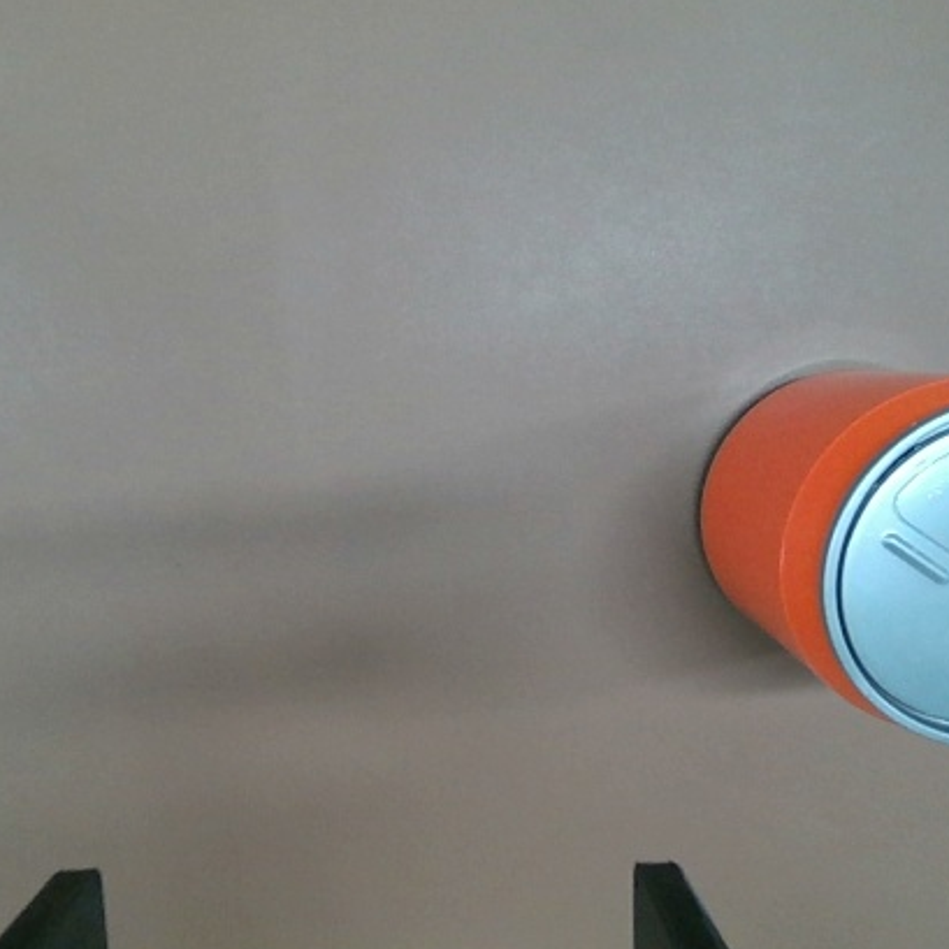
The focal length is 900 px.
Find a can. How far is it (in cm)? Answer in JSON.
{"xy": [947, 537], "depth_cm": 40.6}
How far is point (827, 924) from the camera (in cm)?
67.0
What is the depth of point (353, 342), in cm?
60.4
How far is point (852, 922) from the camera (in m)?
0.668
